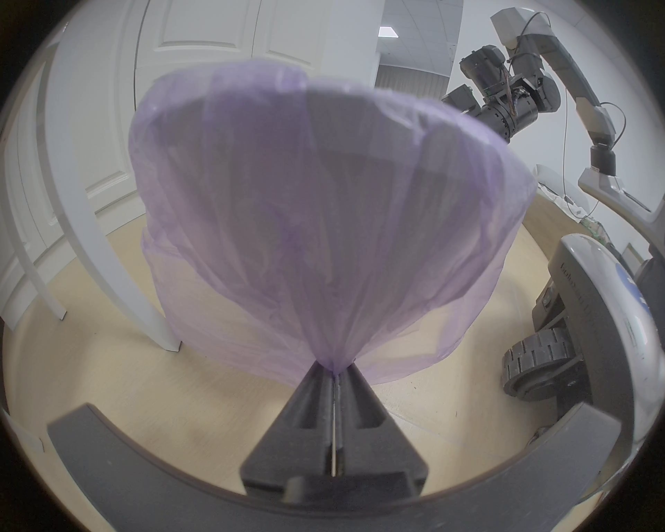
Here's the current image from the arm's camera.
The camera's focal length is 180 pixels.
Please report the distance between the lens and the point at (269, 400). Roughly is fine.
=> about 17 cm
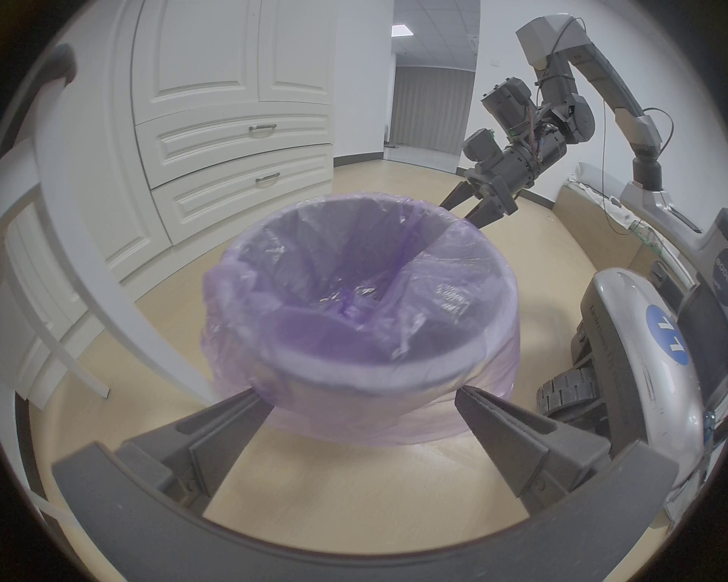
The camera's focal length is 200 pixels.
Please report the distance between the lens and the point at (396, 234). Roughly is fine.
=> about 23 cm
